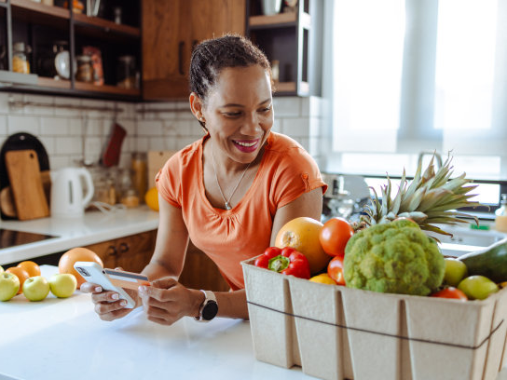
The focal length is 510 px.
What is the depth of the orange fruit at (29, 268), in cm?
153.0
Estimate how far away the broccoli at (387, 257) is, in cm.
80.1
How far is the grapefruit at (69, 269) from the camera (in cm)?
156.3
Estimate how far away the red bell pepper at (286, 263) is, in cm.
99.1
